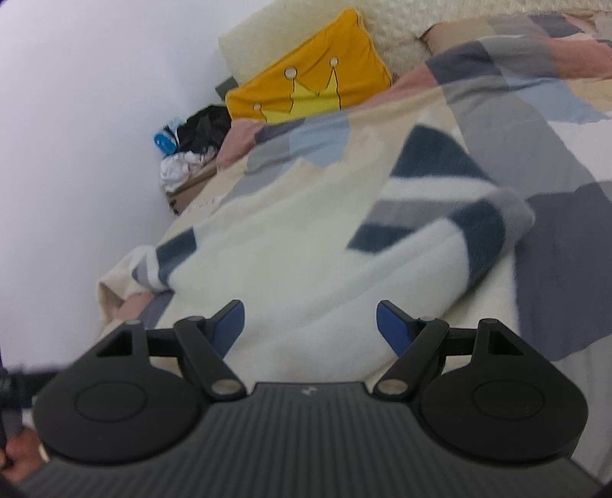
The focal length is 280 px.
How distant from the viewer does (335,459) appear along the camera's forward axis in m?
0.037

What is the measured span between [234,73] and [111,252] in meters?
0.959

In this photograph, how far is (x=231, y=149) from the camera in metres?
0.896

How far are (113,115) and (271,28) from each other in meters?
0.843

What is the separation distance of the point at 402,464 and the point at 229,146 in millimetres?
983

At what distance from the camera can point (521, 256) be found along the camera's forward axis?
0.662ft

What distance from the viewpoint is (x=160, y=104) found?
126.5 cm

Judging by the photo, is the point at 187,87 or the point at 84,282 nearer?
the point at 84,282

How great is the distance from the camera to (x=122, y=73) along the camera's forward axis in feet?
3.410

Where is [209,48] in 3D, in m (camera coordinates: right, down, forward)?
(-0.512, -0.941, 1.111)

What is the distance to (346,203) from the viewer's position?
0.352m

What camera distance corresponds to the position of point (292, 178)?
48.1cm

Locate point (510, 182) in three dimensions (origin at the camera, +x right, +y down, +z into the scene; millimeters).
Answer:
(236, -65, 275)

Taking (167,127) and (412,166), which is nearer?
(412,166)

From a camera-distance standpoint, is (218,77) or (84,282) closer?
(84,282)

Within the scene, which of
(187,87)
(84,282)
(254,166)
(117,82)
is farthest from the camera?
(187,87)

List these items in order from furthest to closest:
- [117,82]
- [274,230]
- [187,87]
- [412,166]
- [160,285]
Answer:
1. [187,87]
2. [117,82]
3. [160,285]
4. [274,230]
5. [412,166]

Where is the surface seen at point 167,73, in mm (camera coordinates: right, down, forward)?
(-835, -939, 1271)

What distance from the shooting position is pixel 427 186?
0.249m

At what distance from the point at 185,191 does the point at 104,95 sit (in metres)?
0.677

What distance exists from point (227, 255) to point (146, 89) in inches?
54.30

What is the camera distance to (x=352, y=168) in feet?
1.270

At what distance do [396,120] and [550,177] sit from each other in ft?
1.285
